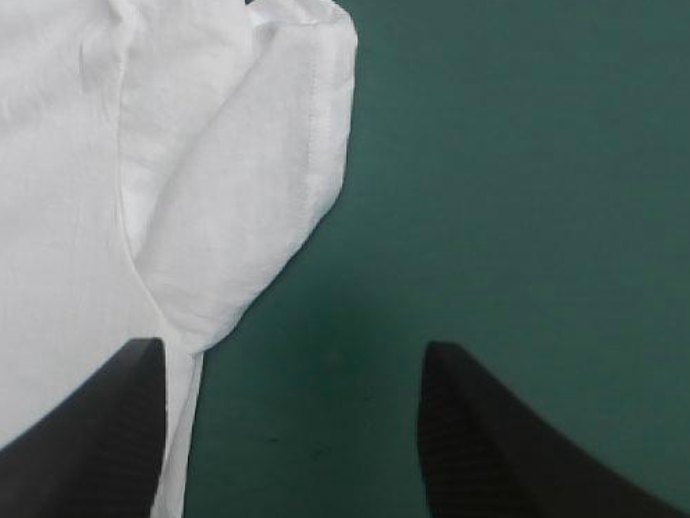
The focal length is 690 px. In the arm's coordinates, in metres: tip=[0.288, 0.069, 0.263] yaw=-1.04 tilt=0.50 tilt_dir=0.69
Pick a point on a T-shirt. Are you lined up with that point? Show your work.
T-shirt: at (93, 146)
Spot straight below the gripper: (319, 337)
Error right in the picture ≈ -0.103 m
Error up in the picture ≈ 0.083 m
Picture right, in the arm's axes = (cos(yaw), sin(yaw)) = (cos(-1.04), sin(-1.04)) = (0.506, -0.862)
Picture up, in the arm's axes = (-sin(yaw), cos(yaw)) = (0.862, 0.506)
Move = error right * picture right + error up * picture up = -0.103 * (0.506, -0.862) + 0.083 * (0.862, 0.506) = (0.019, 0.131) m
Target = tip + move = (0.288, 0.069) + (0.019, 0.131) = (0.307, 0.200) m
Length of the move = sqrt(0.019^2 + 0.131^2) = 0.132 m
Lined up (within 0.02 m)? 0.132 >= 0.02, so no
